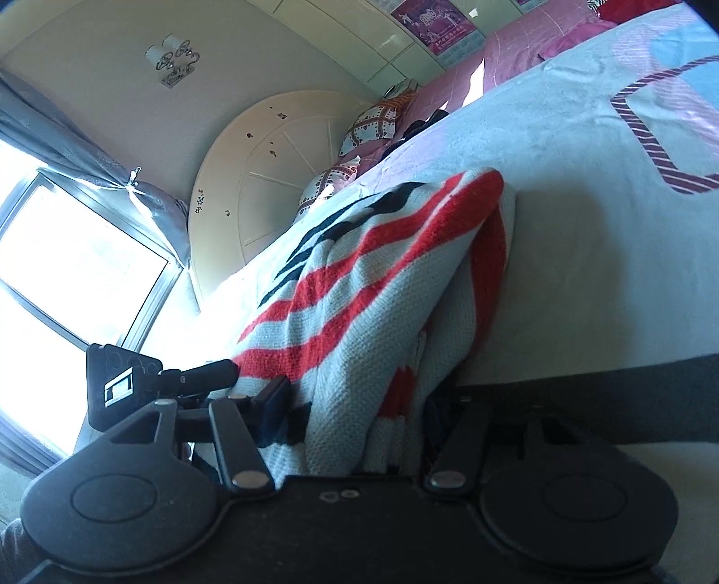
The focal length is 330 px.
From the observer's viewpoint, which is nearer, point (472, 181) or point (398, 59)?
point (472, 181)

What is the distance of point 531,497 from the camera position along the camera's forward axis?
4.9 cm

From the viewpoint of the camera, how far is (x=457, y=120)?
0.942 feet

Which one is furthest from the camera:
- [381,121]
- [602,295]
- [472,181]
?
[381,121]

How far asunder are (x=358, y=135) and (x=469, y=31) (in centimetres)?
121.9

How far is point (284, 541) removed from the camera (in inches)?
1.73

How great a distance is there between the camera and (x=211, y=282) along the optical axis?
1.36 metres

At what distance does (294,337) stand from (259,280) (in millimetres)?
451

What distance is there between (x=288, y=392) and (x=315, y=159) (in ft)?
6.14

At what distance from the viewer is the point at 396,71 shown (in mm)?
2104

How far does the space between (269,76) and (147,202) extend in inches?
49.45

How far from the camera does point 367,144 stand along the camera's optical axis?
160.8cm

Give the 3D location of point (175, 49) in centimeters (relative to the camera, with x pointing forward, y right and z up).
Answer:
(122.9, -98.1, 140.8)

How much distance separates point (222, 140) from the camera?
1469 mm

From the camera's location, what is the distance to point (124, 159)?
1222 millimetres

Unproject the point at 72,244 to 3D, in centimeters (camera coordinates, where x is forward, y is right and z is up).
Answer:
(111.4, -129.1, 28.2)

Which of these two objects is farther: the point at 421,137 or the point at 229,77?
the point at 229,77

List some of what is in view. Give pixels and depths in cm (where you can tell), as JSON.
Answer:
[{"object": "bright window", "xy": [68, 279]}, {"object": "sweater", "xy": [369, 292]}, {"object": "round headboard", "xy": [270, 180], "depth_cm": 159.2}]
